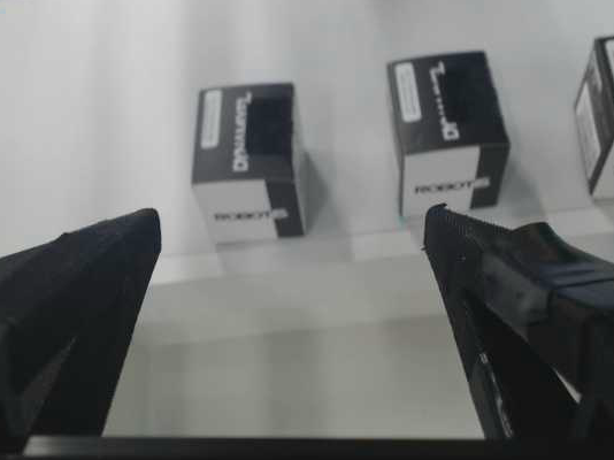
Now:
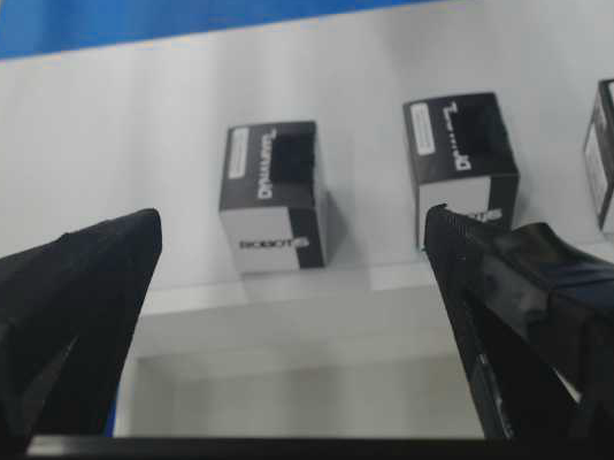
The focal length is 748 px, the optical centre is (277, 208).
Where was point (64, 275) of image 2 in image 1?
on the gripper
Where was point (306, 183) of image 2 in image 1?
[284, 154]
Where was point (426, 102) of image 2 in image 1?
[411, 62]
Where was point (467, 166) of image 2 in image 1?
[455, 135]
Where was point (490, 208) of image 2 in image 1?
[478, 177]
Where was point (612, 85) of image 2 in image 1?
[609, 44]
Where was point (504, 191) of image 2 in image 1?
[493, 160]
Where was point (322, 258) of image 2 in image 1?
[302, 228]
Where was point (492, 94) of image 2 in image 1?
[482, 54]
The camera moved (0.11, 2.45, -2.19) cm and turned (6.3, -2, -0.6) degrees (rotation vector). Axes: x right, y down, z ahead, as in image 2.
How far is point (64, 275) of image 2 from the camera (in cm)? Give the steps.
Match in image 1: it moves with the camera, so can't triangulate
Estimated depth ≈ 10.8 cm
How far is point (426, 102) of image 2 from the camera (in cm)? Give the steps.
Match in image 1: (411, 62)
Lens distortion: small
With the camera's turn undone = (411, 62) rotated by (-6.3, 2, 0.6) degrees = (437, 147)
Parallax in y = 147 − 102 = 45 px
Pixels from centre = 147 − 208 = -61 px
Depth = (focal length × move down − pixels from centre × move ahead) / parallax = (748 × 2.45 − (-61) × (-2.19)) / 45 = (1832.6 − 133.59) / 45 = 1699.01 / 45 = 37.8 cm
